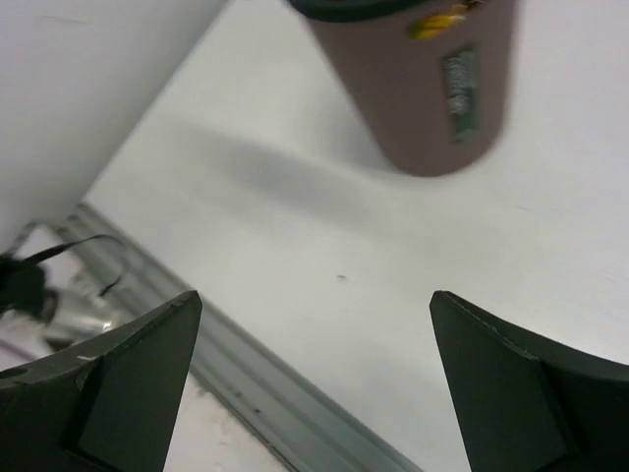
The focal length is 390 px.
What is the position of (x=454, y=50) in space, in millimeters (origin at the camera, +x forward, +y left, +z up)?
(285, -101, 140)

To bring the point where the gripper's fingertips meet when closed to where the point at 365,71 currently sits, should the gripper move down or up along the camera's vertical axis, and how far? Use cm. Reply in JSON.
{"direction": "up", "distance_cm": 15.8}

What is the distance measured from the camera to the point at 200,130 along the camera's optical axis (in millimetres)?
663

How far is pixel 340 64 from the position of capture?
1.049ft

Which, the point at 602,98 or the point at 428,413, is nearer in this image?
the point at 428,413

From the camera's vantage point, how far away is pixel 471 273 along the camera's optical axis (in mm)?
391

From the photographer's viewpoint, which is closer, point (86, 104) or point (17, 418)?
point (17, 418)

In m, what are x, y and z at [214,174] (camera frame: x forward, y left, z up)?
(0.603, 0.163, 0.100)

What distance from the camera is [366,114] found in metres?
0.39

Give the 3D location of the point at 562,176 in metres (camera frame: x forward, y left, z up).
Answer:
(0.391, -0.249, 0.063)

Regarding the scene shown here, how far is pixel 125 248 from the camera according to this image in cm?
62.5

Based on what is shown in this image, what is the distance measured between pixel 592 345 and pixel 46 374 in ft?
1.27

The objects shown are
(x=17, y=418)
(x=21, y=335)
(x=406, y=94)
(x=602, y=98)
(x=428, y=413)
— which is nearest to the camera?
(x=17, y=418)

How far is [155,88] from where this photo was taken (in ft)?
2.83

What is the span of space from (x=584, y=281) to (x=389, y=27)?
0.28 metres

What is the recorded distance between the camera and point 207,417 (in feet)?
1.45

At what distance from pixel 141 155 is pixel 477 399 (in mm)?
734

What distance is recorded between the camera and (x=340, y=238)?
46.8cm

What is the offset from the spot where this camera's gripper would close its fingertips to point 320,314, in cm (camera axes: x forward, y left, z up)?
(29.1, -0.4, -6.3)

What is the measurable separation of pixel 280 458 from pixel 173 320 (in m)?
0.34

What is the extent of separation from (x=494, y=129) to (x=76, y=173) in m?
0.81

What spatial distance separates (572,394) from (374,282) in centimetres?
36.3

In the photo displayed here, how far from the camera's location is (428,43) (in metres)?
0.27

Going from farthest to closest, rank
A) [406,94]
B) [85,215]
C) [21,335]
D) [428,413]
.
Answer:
1. [85,215]
2. [21,335]
3. [428,413]
4. [406,94]

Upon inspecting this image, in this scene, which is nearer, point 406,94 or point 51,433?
point 51,433

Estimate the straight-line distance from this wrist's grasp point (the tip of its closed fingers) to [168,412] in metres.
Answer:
0.06

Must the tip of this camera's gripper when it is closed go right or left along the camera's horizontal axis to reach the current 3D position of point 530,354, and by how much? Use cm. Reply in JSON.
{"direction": "right", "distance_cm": 4.7}
